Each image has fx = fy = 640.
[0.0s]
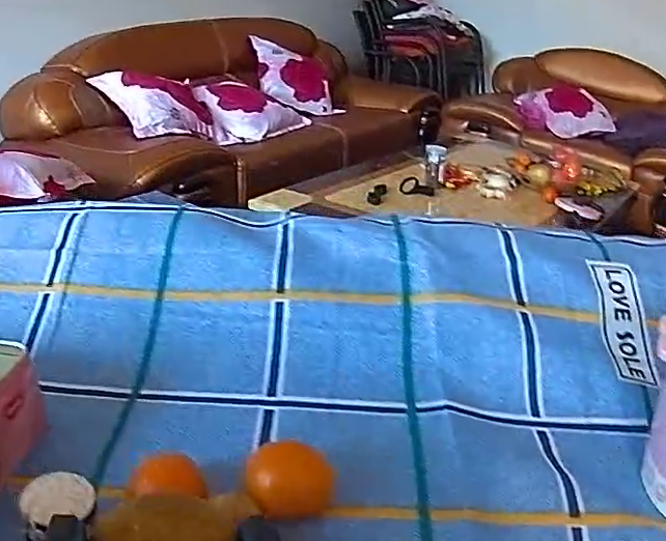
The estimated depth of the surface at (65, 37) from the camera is 8.3 ft.
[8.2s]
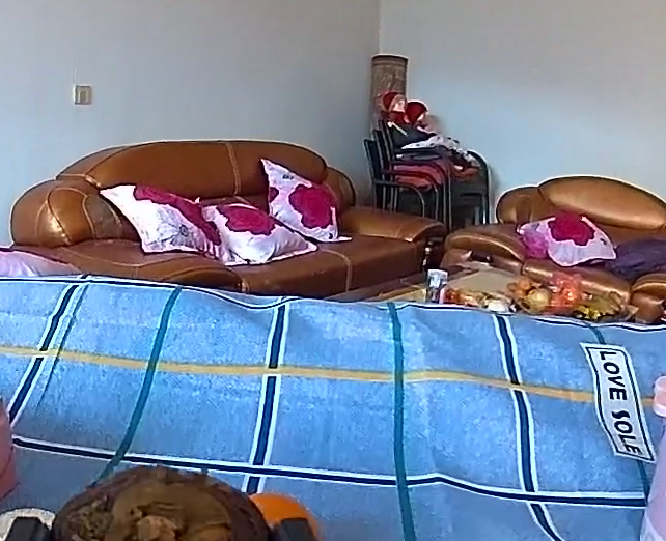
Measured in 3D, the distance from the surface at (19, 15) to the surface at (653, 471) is 9.1 ft.
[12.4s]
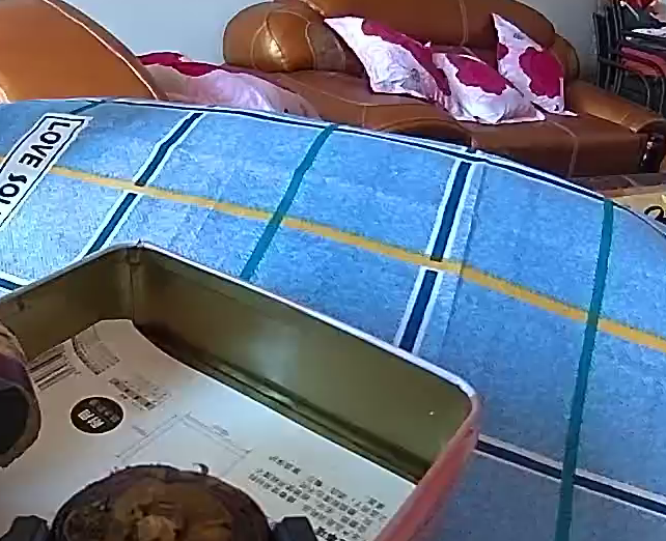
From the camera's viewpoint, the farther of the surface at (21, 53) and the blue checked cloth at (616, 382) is the surface at (21, 53).
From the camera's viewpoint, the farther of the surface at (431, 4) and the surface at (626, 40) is the surface at (626, 40).
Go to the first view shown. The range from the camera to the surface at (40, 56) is 8.1 ft.
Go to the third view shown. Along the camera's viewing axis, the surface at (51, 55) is 3.3 ft out.
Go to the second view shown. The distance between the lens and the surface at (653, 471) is 1.1 ft.
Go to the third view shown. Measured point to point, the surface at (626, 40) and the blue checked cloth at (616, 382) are 12.5 ft apart.
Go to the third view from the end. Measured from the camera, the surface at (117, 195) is 6.2 ft away.
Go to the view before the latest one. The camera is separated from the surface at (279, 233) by 9.0 ft.
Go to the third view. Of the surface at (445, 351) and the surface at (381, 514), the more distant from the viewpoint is the surface at (445, 351).
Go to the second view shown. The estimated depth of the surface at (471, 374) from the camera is 1.3 ft.
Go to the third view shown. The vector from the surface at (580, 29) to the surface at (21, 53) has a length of 12.1 ft.
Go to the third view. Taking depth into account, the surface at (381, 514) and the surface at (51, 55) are 3.5 ft apart.
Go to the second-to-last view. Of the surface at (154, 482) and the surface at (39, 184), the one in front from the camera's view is the surface at (154, 482).
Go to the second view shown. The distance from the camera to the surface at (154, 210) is 7.7 ft.
